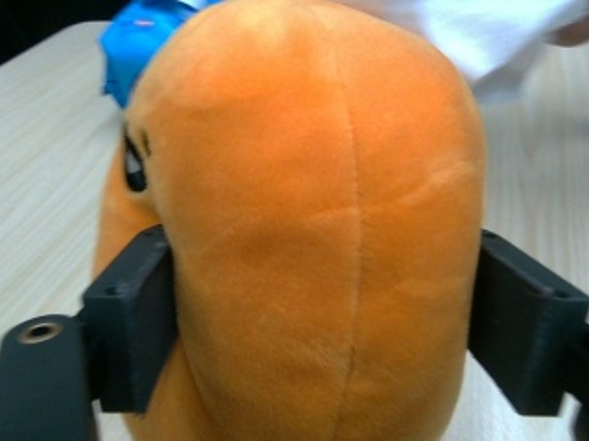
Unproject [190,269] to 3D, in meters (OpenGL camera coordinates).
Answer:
(-0.019, -0.009, -0.073)

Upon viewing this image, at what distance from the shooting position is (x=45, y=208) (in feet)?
0.825

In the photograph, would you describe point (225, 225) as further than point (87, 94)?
No

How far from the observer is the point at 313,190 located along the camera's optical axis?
0.063 m

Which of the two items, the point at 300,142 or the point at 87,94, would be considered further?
the point at 87,94

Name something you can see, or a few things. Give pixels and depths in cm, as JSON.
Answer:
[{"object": "plush toy", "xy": [302, 228], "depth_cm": 6.5}]

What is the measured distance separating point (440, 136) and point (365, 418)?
0.166ft

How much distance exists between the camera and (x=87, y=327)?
0.211 ft

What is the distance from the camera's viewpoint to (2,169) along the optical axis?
11.39 inches

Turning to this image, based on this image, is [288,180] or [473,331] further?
[473,331]

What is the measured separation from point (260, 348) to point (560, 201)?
0.669 ft

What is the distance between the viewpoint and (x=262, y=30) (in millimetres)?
66

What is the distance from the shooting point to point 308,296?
6.7 centimetres

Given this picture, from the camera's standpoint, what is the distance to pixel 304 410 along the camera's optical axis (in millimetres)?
70

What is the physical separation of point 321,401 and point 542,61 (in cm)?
34.1

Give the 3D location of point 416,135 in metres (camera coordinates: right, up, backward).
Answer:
(0.020, 0.014, -0.066)

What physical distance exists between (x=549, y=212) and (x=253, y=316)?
0.638ft

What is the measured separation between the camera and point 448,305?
0.239 feet
